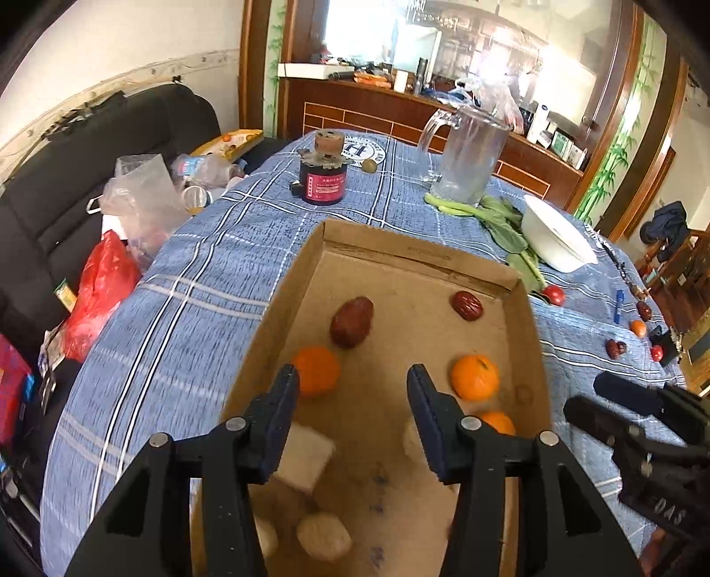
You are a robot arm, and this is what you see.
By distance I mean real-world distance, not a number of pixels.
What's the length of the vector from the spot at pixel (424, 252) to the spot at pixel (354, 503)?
approximately 21.1 cm

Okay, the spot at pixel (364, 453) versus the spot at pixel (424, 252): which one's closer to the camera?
the spot at pixel (364, 453)

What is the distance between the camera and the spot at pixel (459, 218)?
approximately 35.2 cm

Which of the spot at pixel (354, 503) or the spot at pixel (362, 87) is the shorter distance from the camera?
the spot at pixel (354, 503)

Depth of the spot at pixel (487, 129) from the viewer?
approximately 27.0 cm

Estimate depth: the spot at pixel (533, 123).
approximately 60.2 cm

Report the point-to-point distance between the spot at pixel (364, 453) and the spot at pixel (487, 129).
approximately 37.4 cm

